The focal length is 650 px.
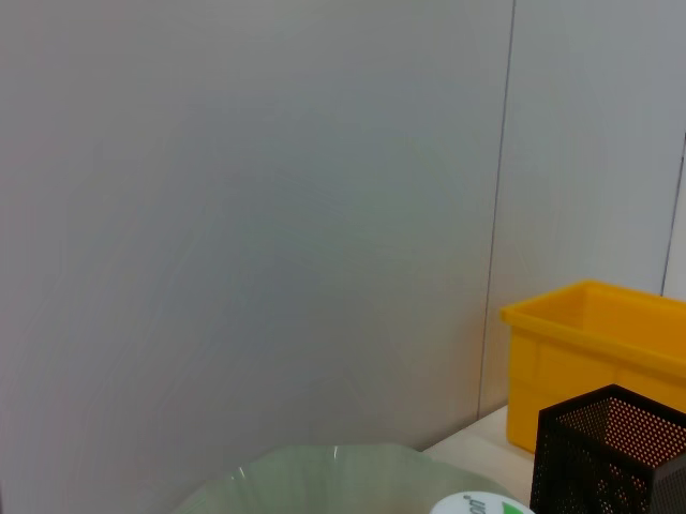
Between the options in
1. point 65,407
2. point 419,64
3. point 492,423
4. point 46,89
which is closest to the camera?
point 46,89

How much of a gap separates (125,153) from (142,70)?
0.041 meters

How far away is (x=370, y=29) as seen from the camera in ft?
1.363

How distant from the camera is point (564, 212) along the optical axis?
638 mm

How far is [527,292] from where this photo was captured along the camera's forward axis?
24.39 inches

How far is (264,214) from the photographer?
0.388m

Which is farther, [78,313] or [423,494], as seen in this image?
[423,494]

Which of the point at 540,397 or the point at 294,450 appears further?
the point at 540,397

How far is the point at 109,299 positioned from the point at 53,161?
74 millimetres

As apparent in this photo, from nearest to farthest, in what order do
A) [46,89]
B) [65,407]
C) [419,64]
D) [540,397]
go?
[46,89] → [65,407] → [419,64] → [540,397]

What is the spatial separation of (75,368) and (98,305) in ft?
0.109

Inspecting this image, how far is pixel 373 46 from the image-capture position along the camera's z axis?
421 millimetres

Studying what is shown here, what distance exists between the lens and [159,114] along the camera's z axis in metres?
0.330

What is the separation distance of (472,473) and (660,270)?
1.868ft

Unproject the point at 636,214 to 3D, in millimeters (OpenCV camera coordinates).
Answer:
(346, -53, 762)

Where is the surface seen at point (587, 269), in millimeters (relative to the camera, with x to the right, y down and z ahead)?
(268, 10, 701)

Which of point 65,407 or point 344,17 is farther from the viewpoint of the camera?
point 344,17

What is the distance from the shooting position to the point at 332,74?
402 mm

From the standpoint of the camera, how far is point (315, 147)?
1.328ft

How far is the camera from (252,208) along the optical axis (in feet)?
1.252

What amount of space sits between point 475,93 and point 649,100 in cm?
32.5

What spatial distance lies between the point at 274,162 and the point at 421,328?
20.2cm

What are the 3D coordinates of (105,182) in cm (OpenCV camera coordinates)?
(-11.2, -3.8, 31.9)
